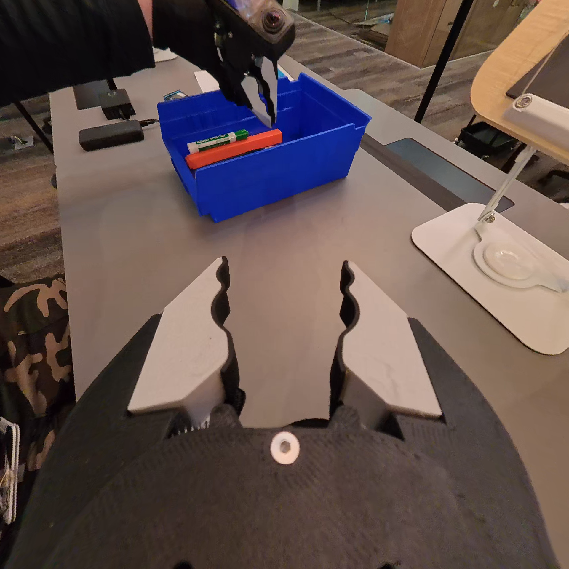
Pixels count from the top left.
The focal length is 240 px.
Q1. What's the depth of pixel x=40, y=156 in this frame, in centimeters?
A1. 172.1 centimeters

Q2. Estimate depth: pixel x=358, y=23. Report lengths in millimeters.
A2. 3115 millimeters

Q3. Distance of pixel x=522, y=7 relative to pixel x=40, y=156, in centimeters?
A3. 488.9 centimeters

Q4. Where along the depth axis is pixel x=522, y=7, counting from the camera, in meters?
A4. 2.587 meters

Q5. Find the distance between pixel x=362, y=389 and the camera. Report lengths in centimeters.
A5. 6.6 centimeters

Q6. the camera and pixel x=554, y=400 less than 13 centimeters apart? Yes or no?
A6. no

